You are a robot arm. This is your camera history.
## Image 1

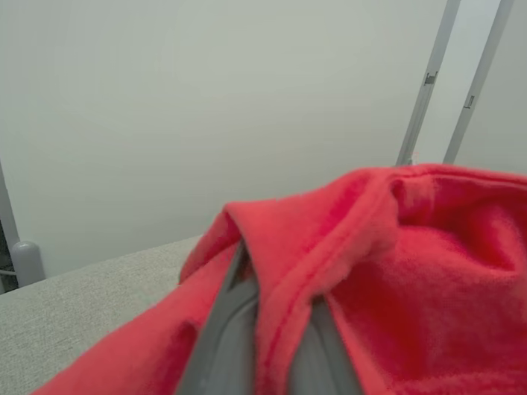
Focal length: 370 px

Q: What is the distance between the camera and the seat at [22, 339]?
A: 30.3 centimeters
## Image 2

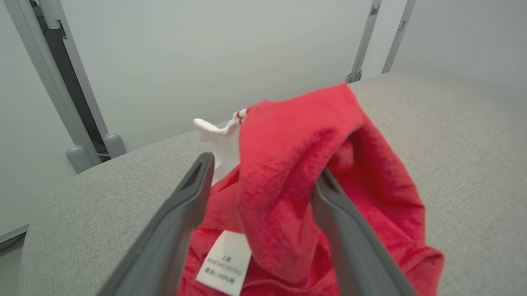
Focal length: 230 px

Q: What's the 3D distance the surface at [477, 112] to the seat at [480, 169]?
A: 23.8 centimeters
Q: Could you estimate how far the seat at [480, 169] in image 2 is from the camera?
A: 32.9 centimeters
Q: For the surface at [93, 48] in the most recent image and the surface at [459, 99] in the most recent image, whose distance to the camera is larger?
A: the surface at [459, 99] in the most recent image
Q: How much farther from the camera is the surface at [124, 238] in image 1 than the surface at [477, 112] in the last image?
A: 20.6 centimeters
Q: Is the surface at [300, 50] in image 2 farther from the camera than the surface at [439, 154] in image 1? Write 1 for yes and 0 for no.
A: 0
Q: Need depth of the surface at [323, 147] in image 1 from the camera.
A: 88.9 centimeters
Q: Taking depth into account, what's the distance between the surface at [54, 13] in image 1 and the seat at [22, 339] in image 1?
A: 39.8 centimeters
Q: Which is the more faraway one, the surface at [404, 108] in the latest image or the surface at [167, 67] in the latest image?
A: the surface at [167, 67] in the latest image
